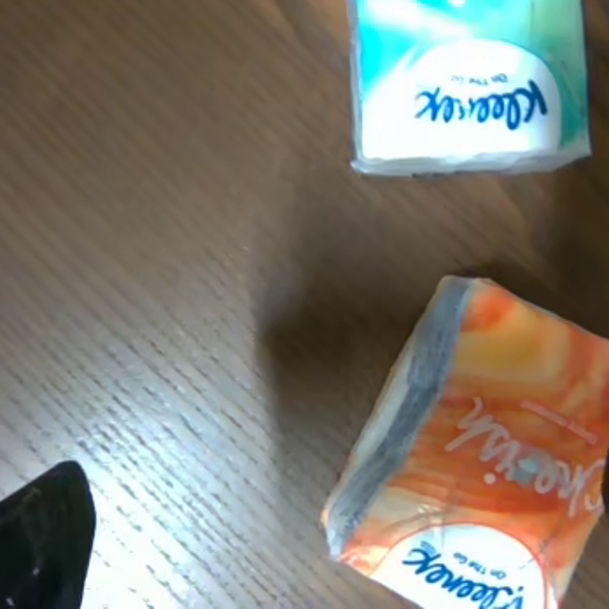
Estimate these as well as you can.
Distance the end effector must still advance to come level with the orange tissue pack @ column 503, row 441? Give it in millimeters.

24 mm

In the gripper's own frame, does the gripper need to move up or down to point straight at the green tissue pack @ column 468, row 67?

up

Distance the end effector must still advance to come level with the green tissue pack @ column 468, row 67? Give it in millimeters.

61 mm

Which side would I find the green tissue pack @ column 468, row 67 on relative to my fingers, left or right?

right

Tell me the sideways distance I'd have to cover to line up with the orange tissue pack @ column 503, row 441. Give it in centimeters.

3.6 cm to the right

